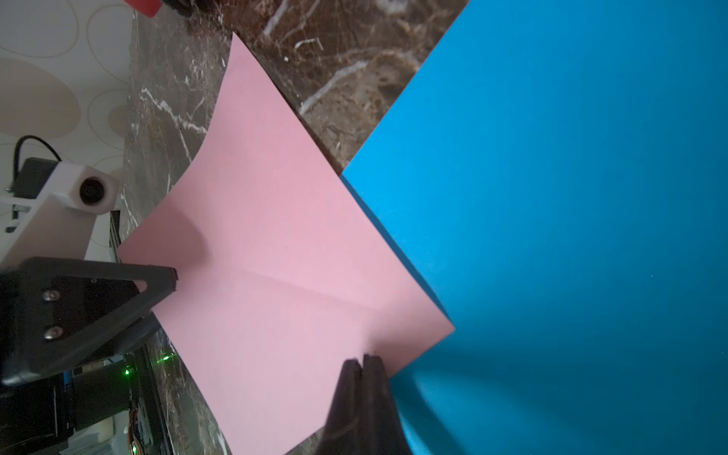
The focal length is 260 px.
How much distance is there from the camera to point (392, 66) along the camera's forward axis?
87mm

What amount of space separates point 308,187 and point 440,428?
0.096m

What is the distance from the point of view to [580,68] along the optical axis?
0.056 meters

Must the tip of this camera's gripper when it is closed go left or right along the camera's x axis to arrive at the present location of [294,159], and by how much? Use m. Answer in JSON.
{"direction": "left", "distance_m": 0.032}

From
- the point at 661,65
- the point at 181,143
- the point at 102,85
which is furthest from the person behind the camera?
the point at 102,85

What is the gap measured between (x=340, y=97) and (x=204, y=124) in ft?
0.460

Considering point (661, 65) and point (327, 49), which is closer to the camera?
point (661, 65)

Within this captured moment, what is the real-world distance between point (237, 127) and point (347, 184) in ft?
0.292

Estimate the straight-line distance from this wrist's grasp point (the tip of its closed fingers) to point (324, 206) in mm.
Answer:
62

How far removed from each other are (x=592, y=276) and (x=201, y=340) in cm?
20.4

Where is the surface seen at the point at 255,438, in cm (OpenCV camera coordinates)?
(-6.1, 11.3, 14.6)

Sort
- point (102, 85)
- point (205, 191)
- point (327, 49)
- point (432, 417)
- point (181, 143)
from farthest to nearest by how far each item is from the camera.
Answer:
1. point (102, 85)
2. point (181, 143)
3. point (205, 191)
4. point (327, 49)
5. point (432, 417)

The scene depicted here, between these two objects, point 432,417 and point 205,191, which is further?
point 205,191

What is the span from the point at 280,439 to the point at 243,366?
0.041 metres

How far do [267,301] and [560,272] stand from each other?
0.121 m

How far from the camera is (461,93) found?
7.2 centimetres

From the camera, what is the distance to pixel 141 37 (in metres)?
0.295

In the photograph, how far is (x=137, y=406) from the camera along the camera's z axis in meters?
0.324

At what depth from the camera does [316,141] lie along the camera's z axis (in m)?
0.113

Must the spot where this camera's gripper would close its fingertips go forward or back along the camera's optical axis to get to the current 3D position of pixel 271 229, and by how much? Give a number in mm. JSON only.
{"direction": "forward", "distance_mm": 32}

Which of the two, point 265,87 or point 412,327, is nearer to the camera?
point 412,327

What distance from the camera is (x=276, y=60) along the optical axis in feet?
0.422

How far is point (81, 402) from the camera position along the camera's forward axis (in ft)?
0.983

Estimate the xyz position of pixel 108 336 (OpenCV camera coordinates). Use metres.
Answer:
(-0.131, 0.053, 0.132)

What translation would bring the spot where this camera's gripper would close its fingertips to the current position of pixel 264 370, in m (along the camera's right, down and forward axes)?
(-0.052, 0.020, 0.039)

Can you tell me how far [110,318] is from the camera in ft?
0.429

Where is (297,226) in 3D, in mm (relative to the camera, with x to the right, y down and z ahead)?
(-29, 0, 116)
